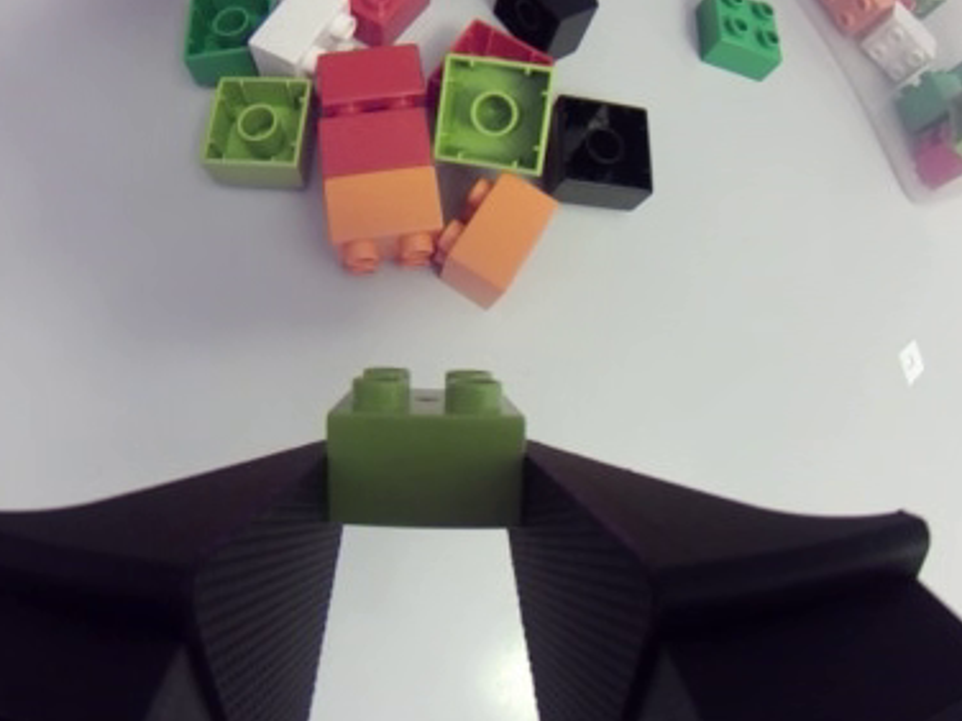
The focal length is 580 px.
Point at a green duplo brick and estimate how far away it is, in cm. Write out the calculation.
Pixel: (423, 446)
Edge pixels: (328, 447), (523, 447)
Apparent size = 523 - 328 = 195 px
Actual size: about 3.4 cm
Distance from the camera = focal length * actual size / apparent size = 580 * 3.4 / 195 = 10.1 cm
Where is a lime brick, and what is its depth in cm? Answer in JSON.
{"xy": [492, 93], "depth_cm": 15.8}
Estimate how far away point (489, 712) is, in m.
0.162
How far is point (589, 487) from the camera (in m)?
0.073
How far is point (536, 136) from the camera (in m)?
0.166
